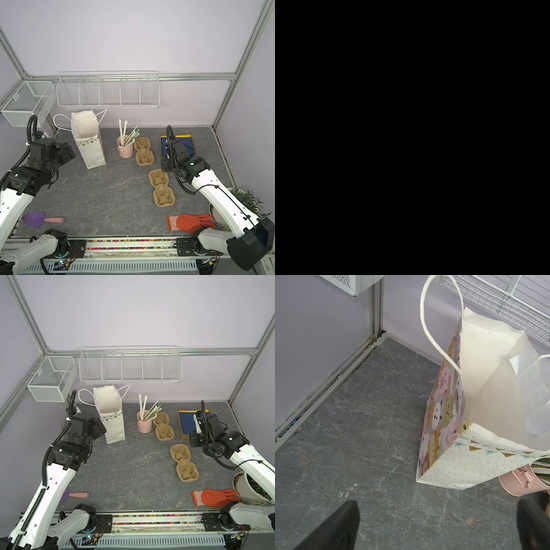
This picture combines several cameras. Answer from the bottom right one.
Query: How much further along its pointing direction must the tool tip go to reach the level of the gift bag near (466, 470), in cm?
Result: Around 16.3 centimetres forward.
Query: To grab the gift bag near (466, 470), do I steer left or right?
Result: Right, as far as I can tell.
